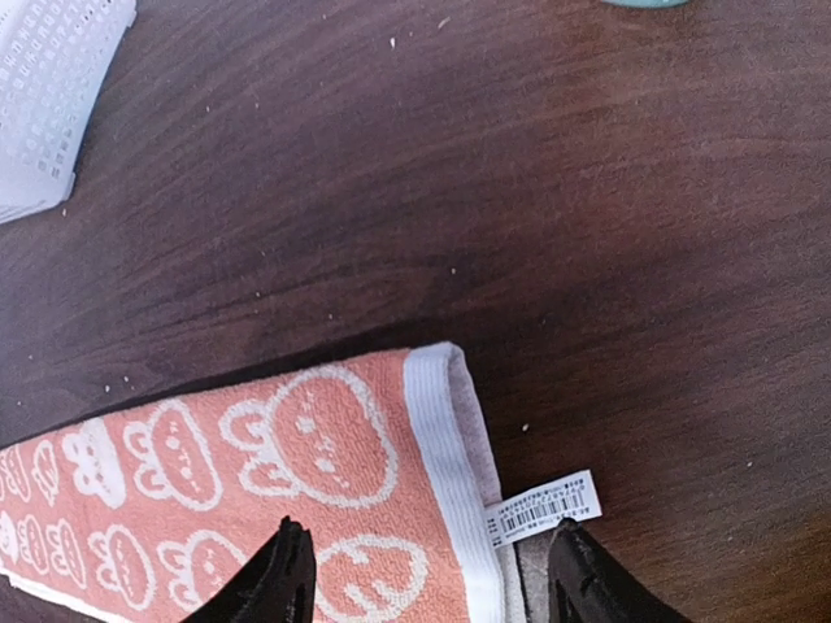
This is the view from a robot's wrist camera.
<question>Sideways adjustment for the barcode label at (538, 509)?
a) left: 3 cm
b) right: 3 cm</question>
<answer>b</answer>
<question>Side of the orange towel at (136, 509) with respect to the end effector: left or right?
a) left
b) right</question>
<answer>a</answer>
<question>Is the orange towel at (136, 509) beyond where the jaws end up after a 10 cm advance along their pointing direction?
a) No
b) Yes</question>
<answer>a</answer>
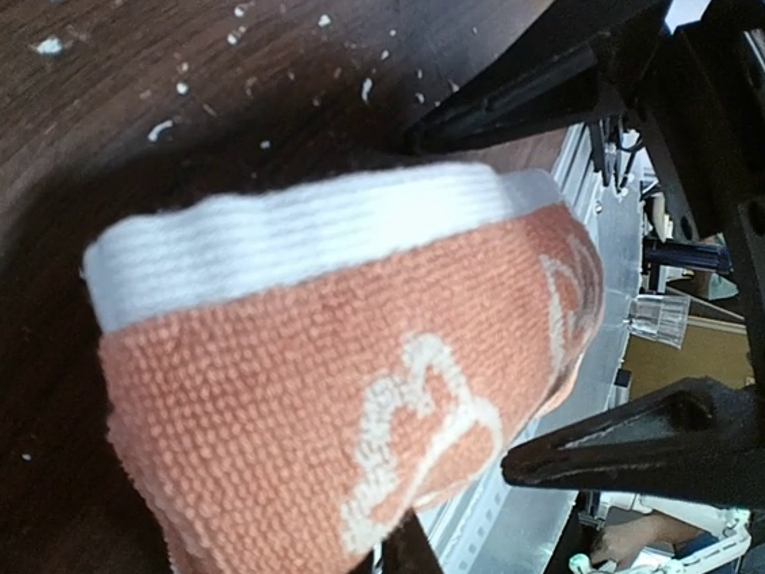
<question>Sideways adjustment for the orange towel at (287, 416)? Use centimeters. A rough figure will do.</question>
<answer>left: 1 cm</answer>
